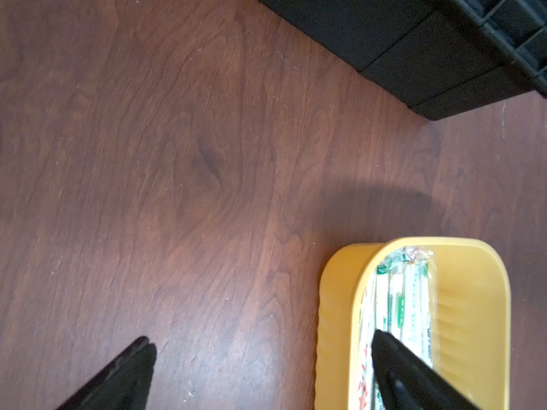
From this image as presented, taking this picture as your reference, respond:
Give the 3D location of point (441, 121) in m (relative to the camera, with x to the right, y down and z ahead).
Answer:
(0.193, -0.090, 0.272)

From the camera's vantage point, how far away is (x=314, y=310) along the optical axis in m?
0.213

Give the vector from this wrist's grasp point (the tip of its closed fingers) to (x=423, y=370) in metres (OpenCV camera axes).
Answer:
(0.049, -0.004, -0.023)

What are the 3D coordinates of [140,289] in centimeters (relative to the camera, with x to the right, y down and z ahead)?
(-9.9, 5.9, 16.7)

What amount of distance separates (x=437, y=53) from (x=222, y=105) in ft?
0.562

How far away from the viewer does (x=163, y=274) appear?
17.2 cm

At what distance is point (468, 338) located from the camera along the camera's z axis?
0.230m

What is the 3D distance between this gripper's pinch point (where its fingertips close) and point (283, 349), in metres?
0.128

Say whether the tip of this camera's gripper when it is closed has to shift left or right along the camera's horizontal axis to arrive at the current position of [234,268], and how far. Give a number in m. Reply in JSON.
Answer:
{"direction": "left", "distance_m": 0.030}

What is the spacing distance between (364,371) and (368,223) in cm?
13.3

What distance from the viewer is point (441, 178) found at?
270 millimetres

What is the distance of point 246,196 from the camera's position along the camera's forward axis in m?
0.195

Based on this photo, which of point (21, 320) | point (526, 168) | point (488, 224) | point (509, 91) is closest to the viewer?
point (21, 320)

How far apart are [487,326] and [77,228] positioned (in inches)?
13.94

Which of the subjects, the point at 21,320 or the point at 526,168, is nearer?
the point at 21,320

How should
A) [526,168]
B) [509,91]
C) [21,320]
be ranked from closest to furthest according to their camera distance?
[21,320]
[509,91]
[526,168]

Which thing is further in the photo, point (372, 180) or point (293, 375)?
point (372, 180)

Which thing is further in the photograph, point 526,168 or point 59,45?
point 526,168

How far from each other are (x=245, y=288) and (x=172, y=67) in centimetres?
17.6

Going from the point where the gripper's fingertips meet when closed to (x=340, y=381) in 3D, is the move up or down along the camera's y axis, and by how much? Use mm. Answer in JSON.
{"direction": "down", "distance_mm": 71}

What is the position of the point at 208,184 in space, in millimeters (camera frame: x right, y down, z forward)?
(-53, -15, 185)

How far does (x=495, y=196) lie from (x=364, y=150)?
203 mm

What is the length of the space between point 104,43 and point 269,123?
132 mm

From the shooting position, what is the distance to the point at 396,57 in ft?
0.653

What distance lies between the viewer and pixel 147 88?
6.77 inches

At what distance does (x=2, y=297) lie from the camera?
14.1 cm

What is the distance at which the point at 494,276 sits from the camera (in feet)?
0.675
